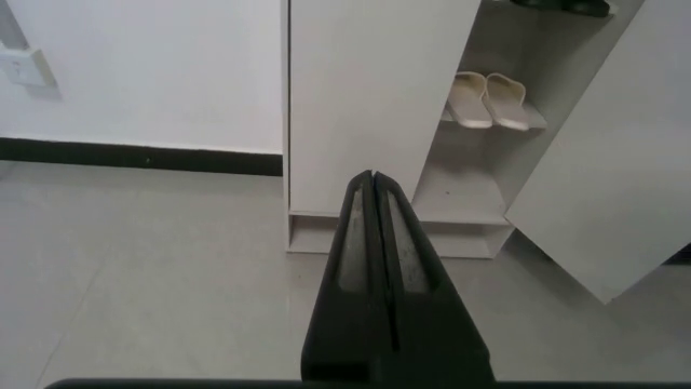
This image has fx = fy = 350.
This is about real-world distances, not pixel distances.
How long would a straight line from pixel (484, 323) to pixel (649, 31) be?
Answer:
Around 0.467 m.
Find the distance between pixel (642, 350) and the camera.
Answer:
Around 0.617 m.
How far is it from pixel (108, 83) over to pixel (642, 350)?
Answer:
Around 1.065 m.
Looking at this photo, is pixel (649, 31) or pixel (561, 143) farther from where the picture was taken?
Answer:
Pixel (561, 143).
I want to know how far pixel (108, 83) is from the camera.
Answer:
Around 0.647 m.
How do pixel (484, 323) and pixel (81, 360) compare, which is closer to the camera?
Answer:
Pixel (81, 360).
